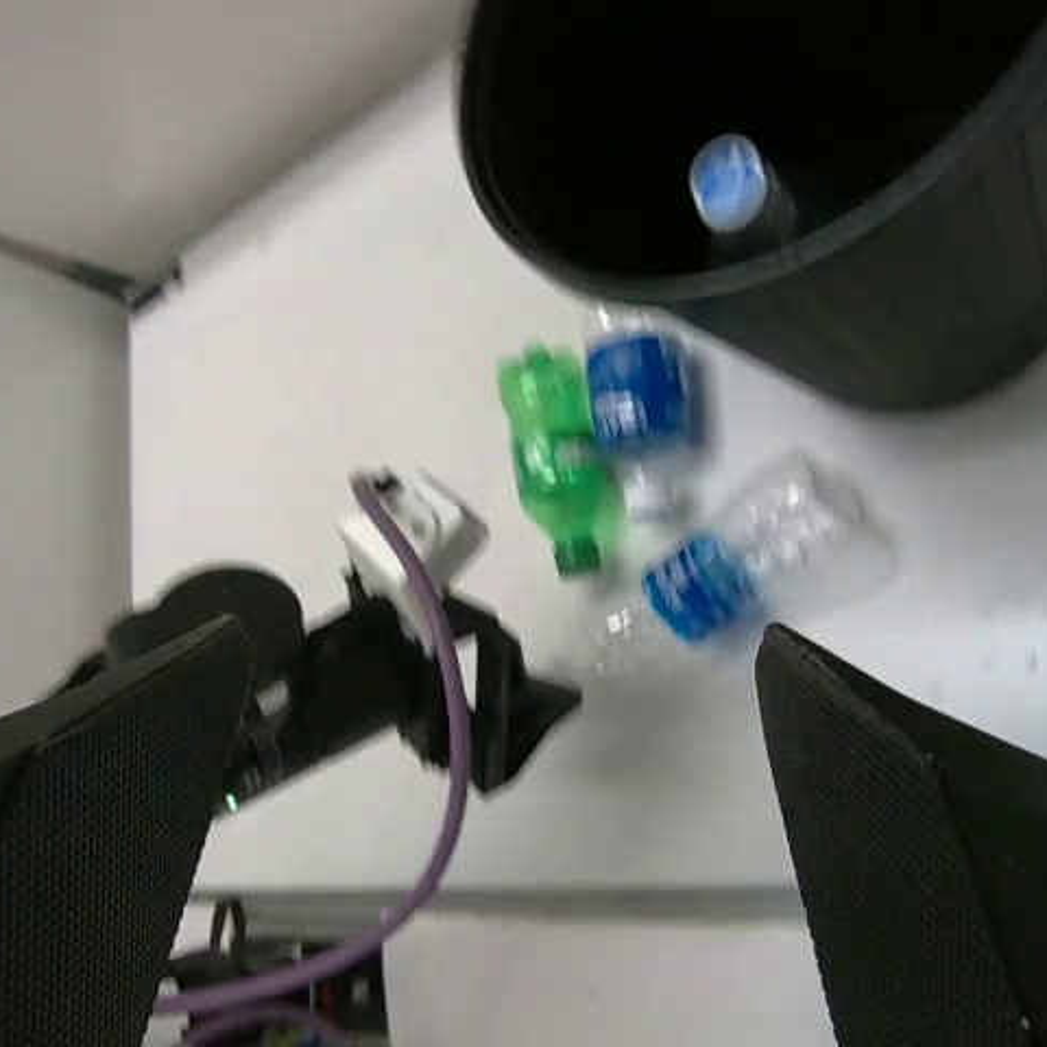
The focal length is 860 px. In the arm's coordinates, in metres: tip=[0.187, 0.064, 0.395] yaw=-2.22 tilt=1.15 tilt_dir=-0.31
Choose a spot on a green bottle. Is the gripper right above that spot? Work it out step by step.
Green bottle: at (568, 489)
Spot straight below the gripper: (963, 657)
Gap right in the image ≈ -0.225 m
Gap up in the image ≈ 0.110 m
Image right, in the arm's axes = (cos(yaw), sin(yaw)) = (cos(-2.22), sin(-2.22)) = (-0.605, -0.797)
Image up, in the arm's axes = (-sin(yaw), cos(yaw)) = (0.797, -0.605)
Move = gap right × image right + gap up × image up = -0.225 × (-0.605, -0.797) + 0.110 × (0.797, -0.605) = (0.224, 0.113) m
New position = tip + move = (0.187, 0.064) + (0.224, 0.113) = (0.411, 0.177) m
Length of the move = √(0.224² + 0.113²) = 0.251 m
Lined up (within 0.02 m)? 0.251 ≥ 0.02, so no
